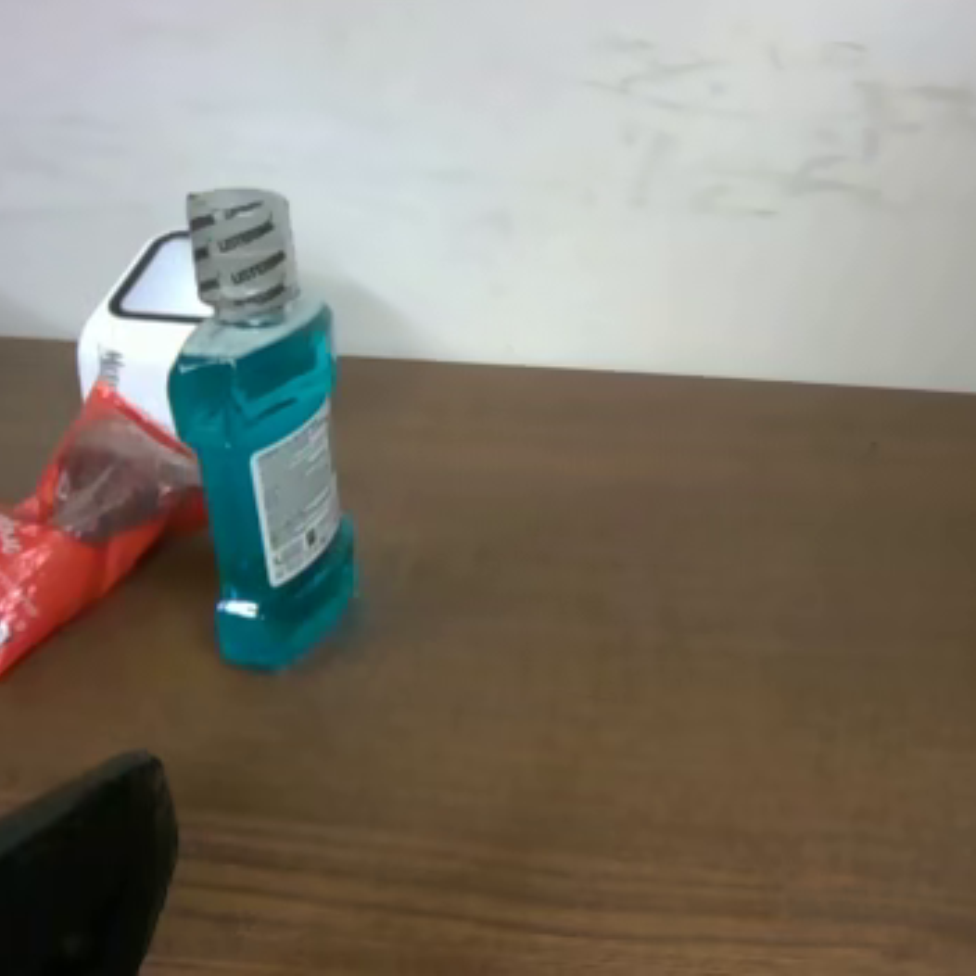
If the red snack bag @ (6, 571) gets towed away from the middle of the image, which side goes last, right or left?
right
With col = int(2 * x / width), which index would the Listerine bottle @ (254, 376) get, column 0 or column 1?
column 0
